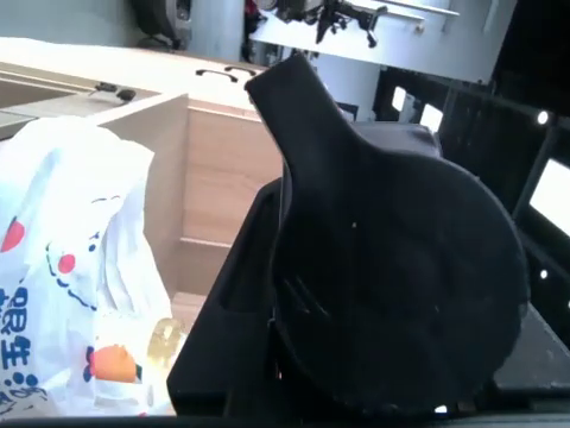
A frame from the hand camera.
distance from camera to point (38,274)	29.7 cm
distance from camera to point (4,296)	29.4 cm
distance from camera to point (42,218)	31.3 cm
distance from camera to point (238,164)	84.7 cm
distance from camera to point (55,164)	32.8 cm
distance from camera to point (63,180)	33.5 cm
